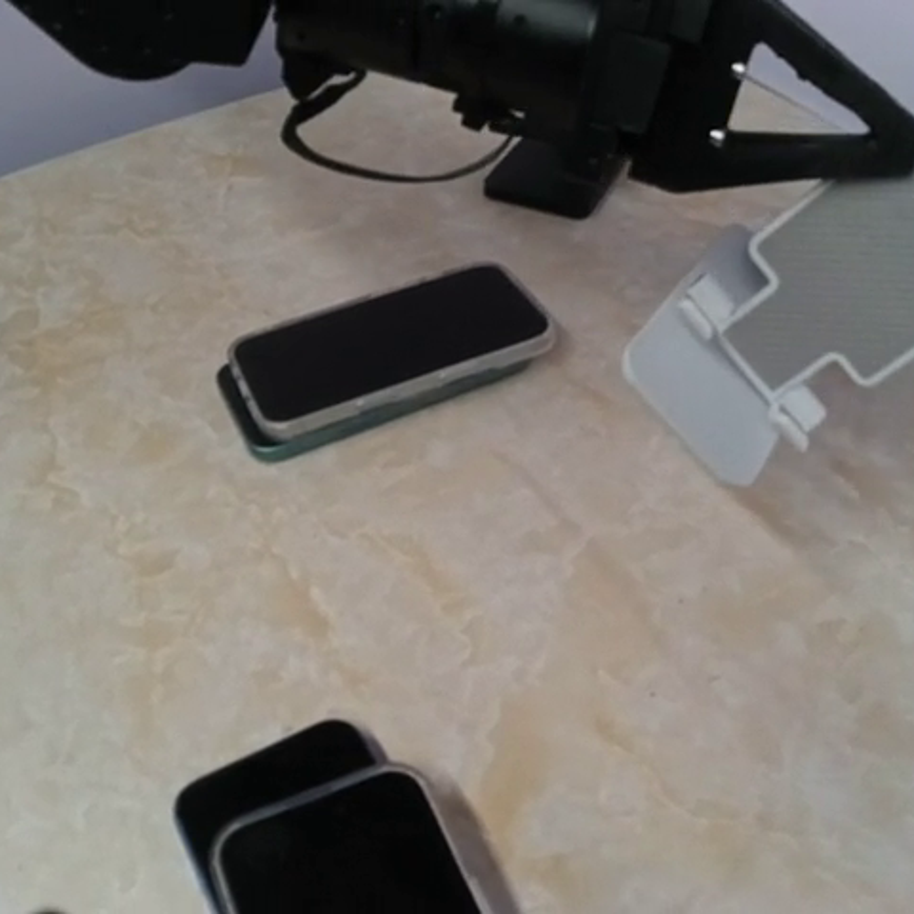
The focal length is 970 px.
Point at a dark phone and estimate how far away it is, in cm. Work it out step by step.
Position in the image: (332, 751)
Edge pixels: (192, 859), (339, 721)
Size in the image = √((339 - 192)² + (859 - 721)²) = 202 px
Physical size ≈ 6.9 cm
Depth = focal length · physical size / size in the image = 970 · 6.9 / 202 = 33.1 cm
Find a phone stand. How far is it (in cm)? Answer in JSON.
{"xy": [861, 277], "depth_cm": 30.2}
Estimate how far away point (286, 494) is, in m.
0.421
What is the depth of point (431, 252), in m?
0.551
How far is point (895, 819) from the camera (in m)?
0.319
